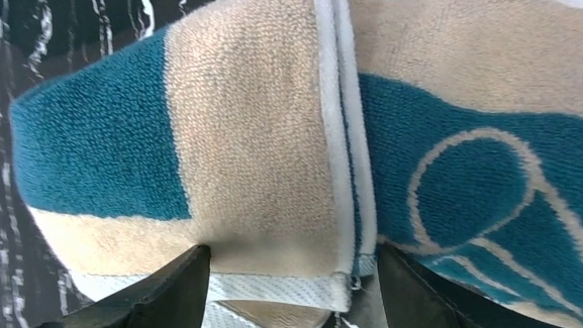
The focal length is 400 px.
fingertips → the towel at <324, 114> ... 6 cm
